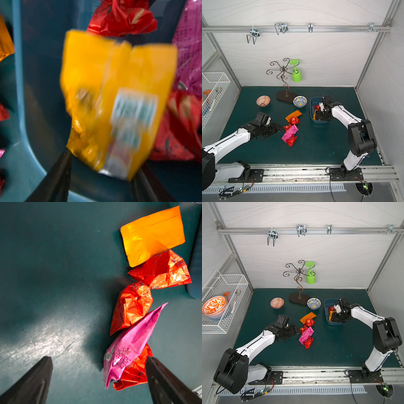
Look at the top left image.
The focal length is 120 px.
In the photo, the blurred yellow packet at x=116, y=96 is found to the right of the gripper.
